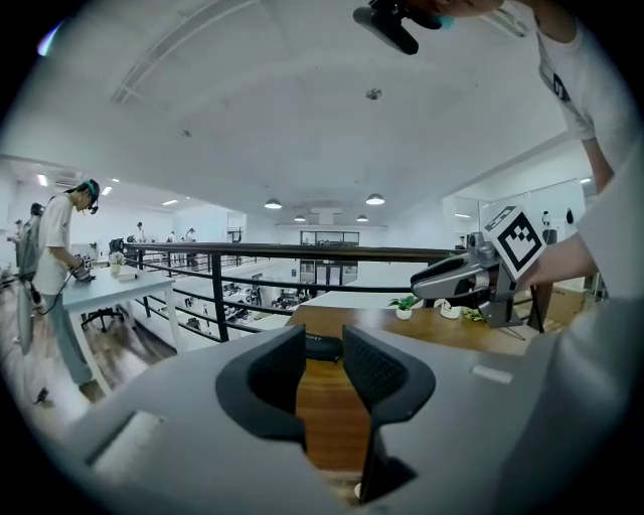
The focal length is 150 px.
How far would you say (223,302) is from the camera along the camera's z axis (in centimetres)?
91.9

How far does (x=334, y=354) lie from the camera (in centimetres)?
33.1

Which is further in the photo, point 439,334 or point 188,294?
point 188,294

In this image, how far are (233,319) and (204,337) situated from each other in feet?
13.405

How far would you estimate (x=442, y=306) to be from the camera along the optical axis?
0.544 m

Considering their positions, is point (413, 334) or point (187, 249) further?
point (187, 249)

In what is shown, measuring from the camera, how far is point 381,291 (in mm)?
794

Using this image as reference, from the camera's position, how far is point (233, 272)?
4474 mm

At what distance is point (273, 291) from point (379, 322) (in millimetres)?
6883

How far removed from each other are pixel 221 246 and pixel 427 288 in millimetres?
1060

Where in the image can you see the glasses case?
(324,346)

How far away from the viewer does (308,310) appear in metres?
0.655

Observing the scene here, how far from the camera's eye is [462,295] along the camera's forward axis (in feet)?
0.518

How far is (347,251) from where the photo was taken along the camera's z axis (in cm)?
77.2

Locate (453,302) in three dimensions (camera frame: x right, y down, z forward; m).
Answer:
(0.206, 0.078, 0.196)

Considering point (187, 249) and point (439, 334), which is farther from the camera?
point (187, 249)

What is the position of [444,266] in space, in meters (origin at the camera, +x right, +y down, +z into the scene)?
(0.203, 0.021, 0.221)

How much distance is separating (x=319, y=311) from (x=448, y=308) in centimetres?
55.0
